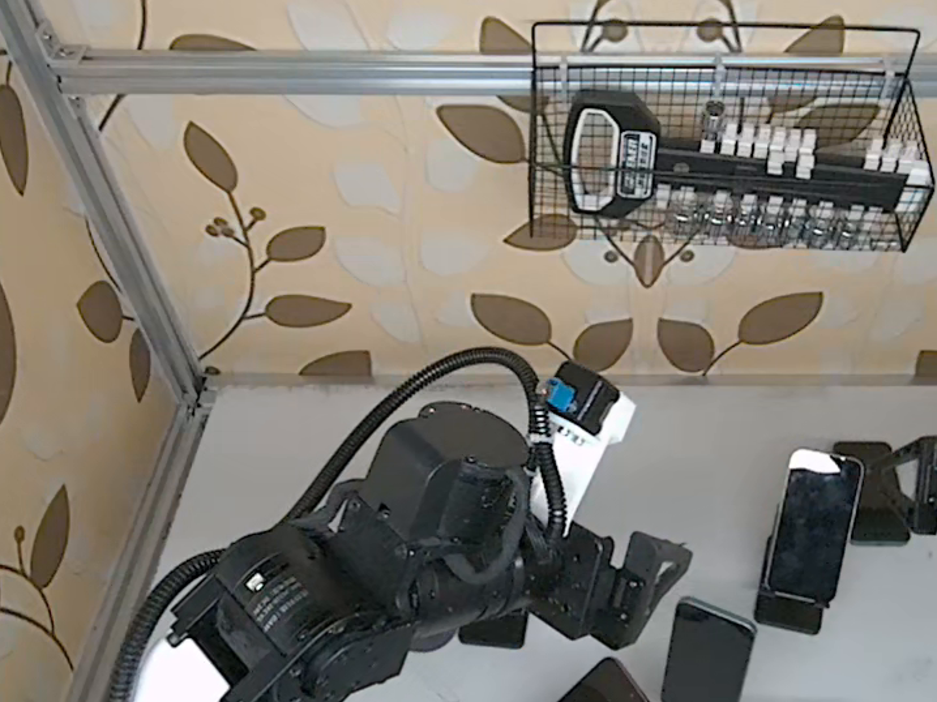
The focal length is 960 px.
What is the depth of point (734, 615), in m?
0.790
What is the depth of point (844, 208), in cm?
87.9
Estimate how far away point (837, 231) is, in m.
0.901
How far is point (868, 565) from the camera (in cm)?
108.1
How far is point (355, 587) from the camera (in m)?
0.441
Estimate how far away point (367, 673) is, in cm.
43.5
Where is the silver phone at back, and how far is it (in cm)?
(807, 560), 95.4 cm
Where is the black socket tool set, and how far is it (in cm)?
(619, 162), 86.3 cm
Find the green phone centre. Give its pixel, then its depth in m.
(713, 647), 0.797 m
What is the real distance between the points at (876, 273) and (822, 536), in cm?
37.1
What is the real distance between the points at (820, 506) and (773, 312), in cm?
32.9
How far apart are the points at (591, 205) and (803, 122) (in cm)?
25.1
